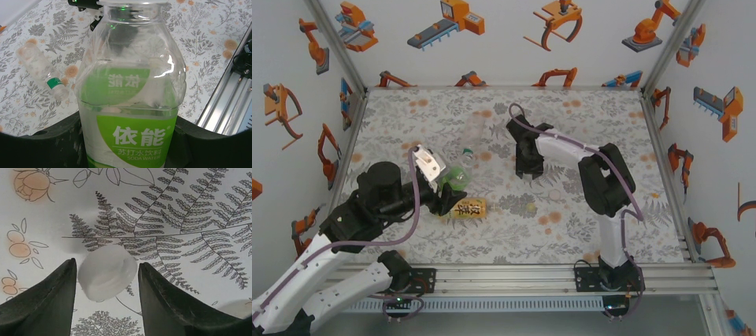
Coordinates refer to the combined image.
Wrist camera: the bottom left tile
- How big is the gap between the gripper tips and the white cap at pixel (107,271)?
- approx. 0.004 meters
